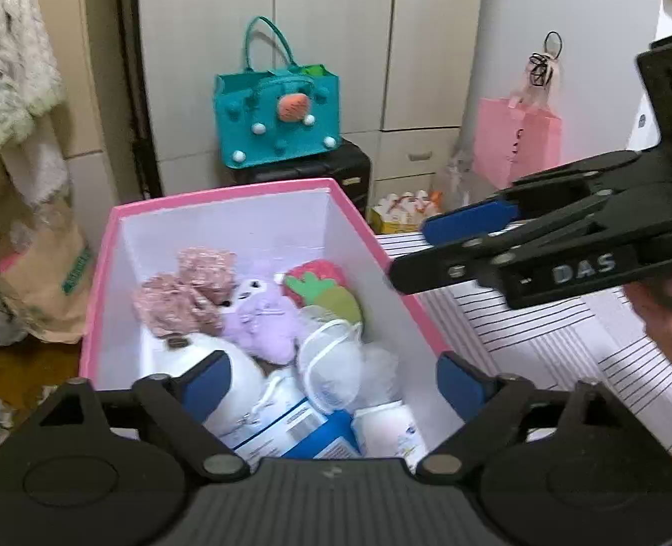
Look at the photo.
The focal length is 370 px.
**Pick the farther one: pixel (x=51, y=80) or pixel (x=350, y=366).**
Pixel (x=51, y=80)

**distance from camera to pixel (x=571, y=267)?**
9.9 centimeters

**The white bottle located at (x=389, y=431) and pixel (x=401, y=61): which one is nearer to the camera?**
The white bottle located at (x=389, y=431)

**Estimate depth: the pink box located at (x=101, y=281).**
22.0 centimeters

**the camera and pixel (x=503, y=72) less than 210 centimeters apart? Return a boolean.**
True

